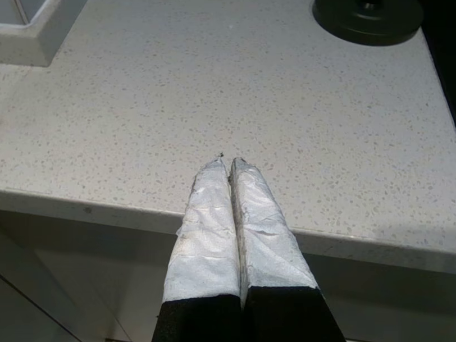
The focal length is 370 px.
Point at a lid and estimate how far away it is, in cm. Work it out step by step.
Position in the image: (368, 13)
Opposite edges: (313, 14), (423, 14)
Size in pixels = 423 - 313 = 110 px
True size: about 14.2 cm
Depth = focal length * true size / size in pixels = 370 * 14.2 / 110 = 47.8 cm
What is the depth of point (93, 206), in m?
0.340
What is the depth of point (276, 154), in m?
0.363
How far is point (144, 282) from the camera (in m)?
0.559
